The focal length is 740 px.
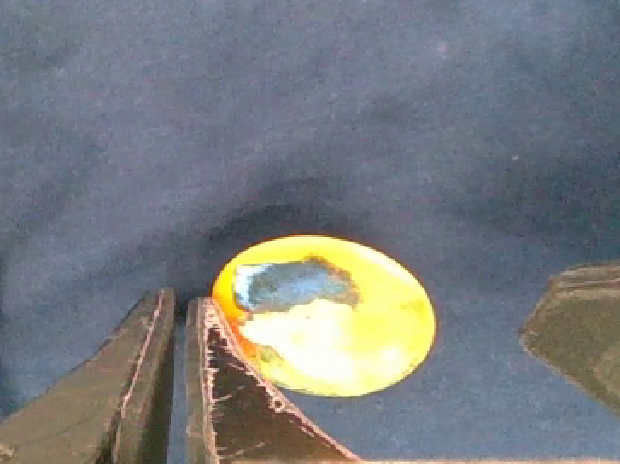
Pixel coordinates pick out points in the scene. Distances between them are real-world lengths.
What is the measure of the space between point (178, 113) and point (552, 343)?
3.10 inches

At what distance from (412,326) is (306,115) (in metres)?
0.05

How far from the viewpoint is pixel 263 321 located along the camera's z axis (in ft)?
0.49

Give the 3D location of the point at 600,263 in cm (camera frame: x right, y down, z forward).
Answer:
(5.8, 0.6, 15.9)

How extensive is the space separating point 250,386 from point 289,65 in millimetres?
69

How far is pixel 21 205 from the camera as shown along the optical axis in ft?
0.47

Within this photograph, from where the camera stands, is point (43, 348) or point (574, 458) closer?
point (43, 348)

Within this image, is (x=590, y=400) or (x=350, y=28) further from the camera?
(x=590, y=400)

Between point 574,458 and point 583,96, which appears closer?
point 583,96

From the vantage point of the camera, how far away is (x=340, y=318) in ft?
0.48

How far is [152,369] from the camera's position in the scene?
0.11 metres

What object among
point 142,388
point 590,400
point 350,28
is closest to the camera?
point 142,388

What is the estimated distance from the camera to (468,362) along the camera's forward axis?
0.542ft

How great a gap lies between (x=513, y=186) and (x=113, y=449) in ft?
0.34

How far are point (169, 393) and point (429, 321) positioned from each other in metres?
0.05

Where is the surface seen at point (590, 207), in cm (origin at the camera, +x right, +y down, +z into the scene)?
(5.5, -0.5, 15.5)

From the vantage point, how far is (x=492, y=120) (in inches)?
5.85

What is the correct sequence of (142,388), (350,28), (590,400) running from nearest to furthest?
(142,388)
(350,28)
(590,400)

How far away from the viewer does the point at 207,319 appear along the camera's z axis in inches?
4.92

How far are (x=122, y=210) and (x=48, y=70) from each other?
0.03 meters

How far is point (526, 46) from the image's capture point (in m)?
0.14

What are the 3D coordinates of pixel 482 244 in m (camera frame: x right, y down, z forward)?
(0.035, 0.002, 0.157)

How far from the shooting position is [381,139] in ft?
0.48
